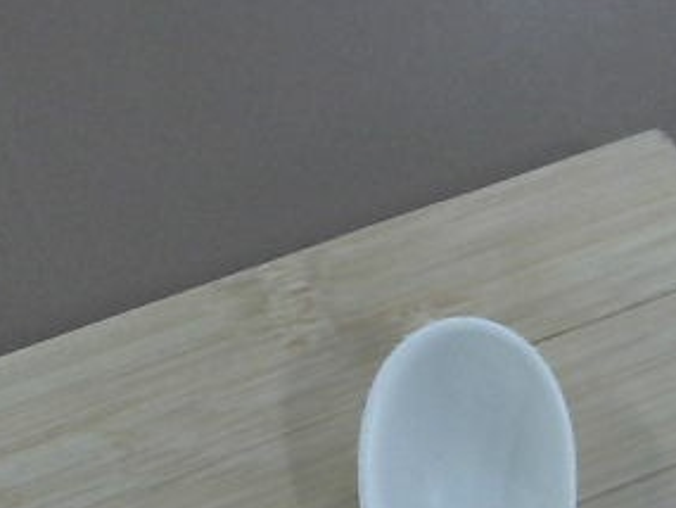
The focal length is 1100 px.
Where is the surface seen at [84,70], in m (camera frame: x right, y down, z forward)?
(-0.056, -0.040, 0.245)

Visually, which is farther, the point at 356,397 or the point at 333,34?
the point at 333,34

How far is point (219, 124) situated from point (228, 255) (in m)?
0.03

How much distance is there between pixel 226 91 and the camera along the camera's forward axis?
0.24 meters

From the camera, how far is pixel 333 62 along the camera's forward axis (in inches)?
9.68

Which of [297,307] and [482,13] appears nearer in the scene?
[297,307]

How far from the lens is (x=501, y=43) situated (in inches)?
9.77

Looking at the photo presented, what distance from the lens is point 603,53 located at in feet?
0.81

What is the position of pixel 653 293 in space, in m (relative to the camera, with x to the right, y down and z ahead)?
(0.061, 0.008, 0.212)

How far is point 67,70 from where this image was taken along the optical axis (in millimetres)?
245

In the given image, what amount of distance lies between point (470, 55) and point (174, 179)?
71mm

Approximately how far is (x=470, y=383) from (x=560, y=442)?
0.063 ft

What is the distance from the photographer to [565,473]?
19.1 cm

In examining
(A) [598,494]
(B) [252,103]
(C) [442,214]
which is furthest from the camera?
(B) [252,103]

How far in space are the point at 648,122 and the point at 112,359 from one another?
125 millimetres

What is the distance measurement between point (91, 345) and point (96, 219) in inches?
1.38

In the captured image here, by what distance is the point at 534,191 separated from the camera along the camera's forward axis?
21.9cm

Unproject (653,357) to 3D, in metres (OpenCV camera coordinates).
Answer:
(0.060, 0.019, 0.207)

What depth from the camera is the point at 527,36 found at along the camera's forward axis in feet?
0.82

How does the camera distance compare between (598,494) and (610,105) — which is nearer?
(598,494)

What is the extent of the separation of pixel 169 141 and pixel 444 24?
0.220 ft

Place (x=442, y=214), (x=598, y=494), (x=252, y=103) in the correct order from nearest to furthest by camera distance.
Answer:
(x=598, y=494) < (x=442, y=214) < (x=252, y=103)

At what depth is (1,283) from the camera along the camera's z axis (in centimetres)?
22.6
